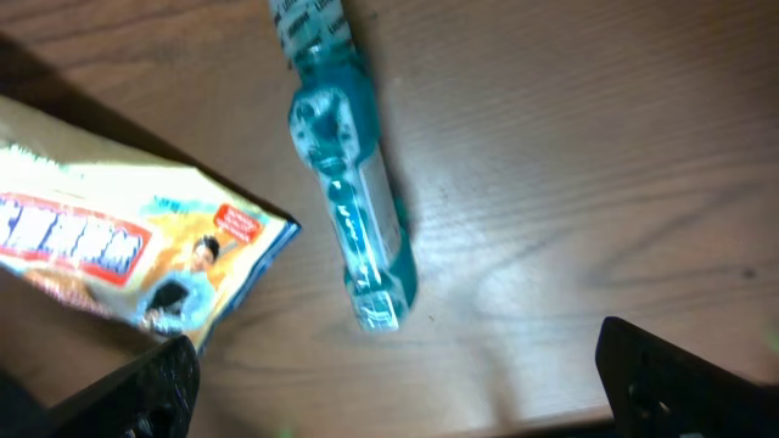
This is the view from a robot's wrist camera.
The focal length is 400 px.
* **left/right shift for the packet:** Left by 15.6cm
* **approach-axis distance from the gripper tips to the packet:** 13.9cm
